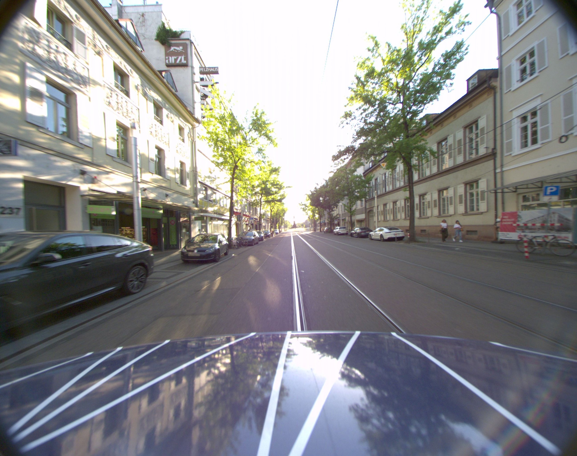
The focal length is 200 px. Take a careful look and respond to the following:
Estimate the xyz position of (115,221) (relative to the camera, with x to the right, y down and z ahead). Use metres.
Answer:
(-8.86, -0.44, 10.34)

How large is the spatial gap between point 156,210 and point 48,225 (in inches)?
262

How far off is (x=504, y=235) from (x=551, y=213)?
262cm

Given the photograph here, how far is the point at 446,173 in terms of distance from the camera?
59.5 ft

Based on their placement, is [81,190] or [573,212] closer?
[81,190]

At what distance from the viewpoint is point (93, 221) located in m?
9.10

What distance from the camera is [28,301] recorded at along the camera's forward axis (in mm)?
3225

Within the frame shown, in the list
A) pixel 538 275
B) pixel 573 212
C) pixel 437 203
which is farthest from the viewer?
pixel 437 203

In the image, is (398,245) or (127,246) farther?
(398,245)

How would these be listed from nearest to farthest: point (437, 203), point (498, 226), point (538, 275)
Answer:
point (538, 275) → point (498, 226) → point (437, 203)

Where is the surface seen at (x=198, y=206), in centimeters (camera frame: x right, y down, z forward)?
(-864, -220, 1920)

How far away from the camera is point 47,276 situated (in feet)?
11.5

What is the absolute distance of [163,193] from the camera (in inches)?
558

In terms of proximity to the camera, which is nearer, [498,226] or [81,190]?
[81,190]

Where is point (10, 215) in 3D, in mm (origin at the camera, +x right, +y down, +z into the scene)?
(-8826, -457, 6408)

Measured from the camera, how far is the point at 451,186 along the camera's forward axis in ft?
57.9

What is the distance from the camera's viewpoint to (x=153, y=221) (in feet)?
49.6

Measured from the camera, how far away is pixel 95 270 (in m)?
4.34

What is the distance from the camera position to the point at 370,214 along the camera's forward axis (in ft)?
120

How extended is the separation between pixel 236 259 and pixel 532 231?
16812 mm

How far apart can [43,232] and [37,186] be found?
218 centimetres

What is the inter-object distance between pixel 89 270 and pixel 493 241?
2073 cm

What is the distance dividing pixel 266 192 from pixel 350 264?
77.7 ft
